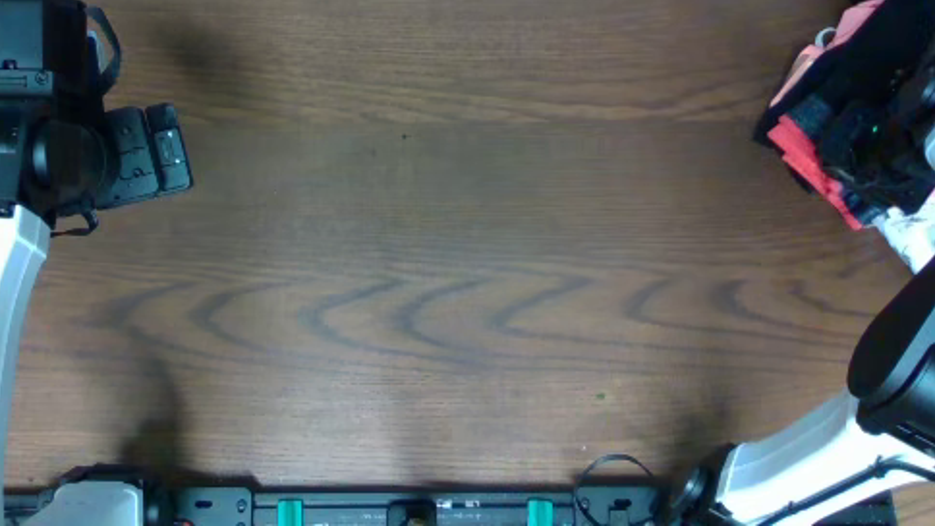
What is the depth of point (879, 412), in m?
0.496
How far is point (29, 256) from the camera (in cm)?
45.8
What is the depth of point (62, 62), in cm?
53.2
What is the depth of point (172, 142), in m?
0.649
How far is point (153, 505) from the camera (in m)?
0.699
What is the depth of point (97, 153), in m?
0.579
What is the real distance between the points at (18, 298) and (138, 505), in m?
0.294
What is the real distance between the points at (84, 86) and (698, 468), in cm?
55.8
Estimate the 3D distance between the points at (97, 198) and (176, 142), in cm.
7.0
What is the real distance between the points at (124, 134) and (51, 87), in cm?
12.5
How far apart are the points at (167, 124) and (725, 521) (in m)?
0.519
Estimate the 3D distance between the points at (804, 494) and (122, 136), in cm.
53.3
